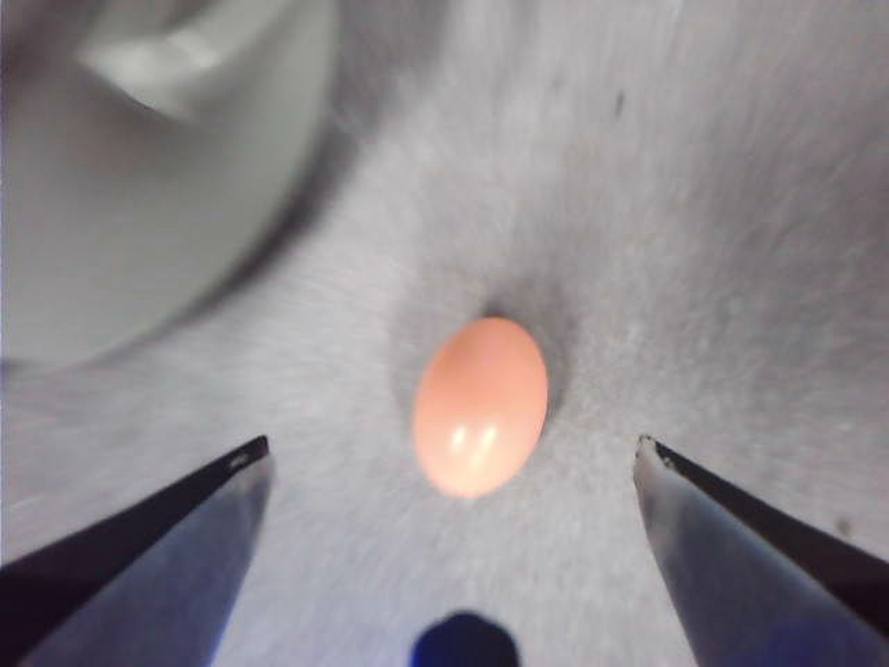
The egg at <479, 406> has a depth from the camera of 18.9 cm.
Taken left-right from the claw, the egg at <479, 406> is located 0.8 cm to the right.
